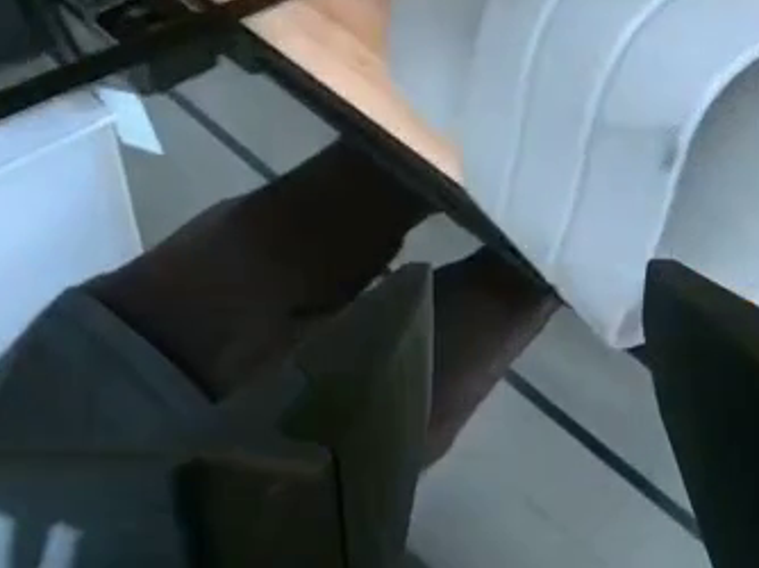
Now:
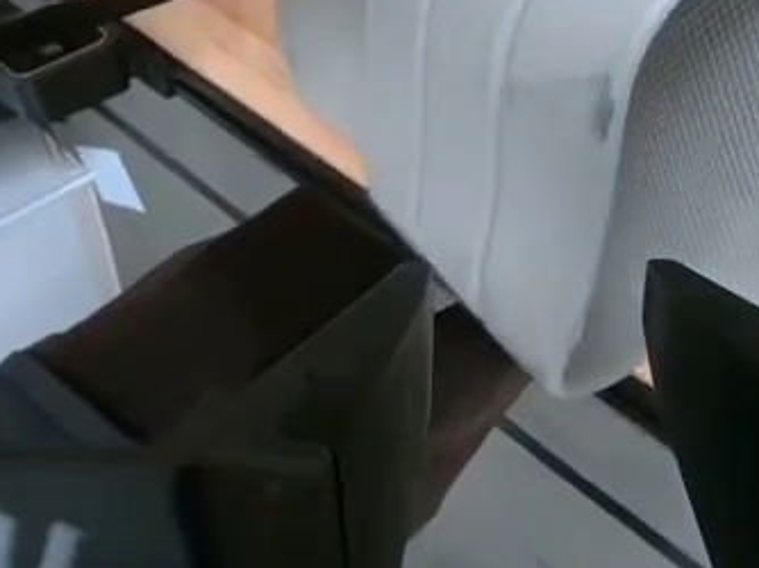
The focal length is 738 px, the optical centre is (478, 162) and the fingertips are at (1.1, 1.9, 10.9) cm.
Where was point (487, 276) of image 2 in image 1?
[565, 257]
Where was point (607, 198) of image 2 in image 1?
[665, 212]
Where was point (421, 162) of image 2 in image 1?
[514, 169]
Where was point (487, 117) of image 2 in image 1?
[577, 146]
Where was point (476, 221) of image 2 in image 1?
[560, 218]
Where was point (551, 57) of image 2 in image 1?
[634, 110]
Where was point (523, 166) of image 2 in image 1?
[604, 184]
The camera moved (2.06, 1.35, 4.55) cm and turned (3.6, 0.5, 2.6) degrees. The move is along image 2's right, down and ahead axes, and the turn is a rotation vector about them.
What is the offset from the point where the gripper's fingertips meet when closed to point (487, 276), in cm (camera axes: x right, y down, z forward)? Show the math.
In image 1: (565, 257)
Lens distortion: small
Without the rotation = (565, 257) rotated by (-3.6, -0.5, -2.6) degrees = (565, 300)
Shift in x = 565 - 487 = 78 px
Pixels from centre = 565 - 478 = 87 px
Depth = (focal length * move right - pixels from centre * move ahead) / shift = (738 * 2.06 - 87 * 4.55) / 78 = (1520.28 - 395.85) / 78 = 1124.43 / 78 = 14.4 cm
Right of the camera = (x - centre x) * depth / focal length = (487 - 478) * 14.4 / 738 = 0.2 cm
Down from the camera = (y - centre y) * depth / focal length = (276 - 162) * 14.4 / 738 = 2.2 cm
From the fingertips = (right, down, depth) - fingertips = (0.2, 2.2, 14.4) - (1.1, 1.9, 10.9) = (-0.9, 0.3, 3.5) cm
Between the fingers? no
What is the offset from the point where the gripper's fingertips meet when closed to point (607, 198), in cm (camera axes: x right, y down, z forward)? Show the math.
In image 1: (665, 212)
Lens distortion: small
Without the rotation = (665, 212) rotated by (-3.6, -0.5, -2.6) degrees = (662, 250)
Shift in x = 662 - 607 = 55 px
Pixels from centre = 662 - 478 = 184 px
Depth = (focal length * move right - pixels from centre * move ahead) / shift = (738 * 2.06 - 184 * 4.55) / 55 = (1520.28 - 837.2) / 55 = 683.08 / 55 = 12.4 cm
Right of the camera = (x - centre x) * depth / focal length = (607 - 478) * 12.4 / 738 = 2.2 cm
Down from the camera = (y - centre y) * depth / focal length = (198 - 162) * 12.4 / 738 = 0.6 cm
From the fingertips = (right, down, depth) - fingertips = (2.2, 0.6, 12.4) - (1.1, 1.9, 10.9) = (1.1, -1.3, 1.5) cm
Between the fingers? no
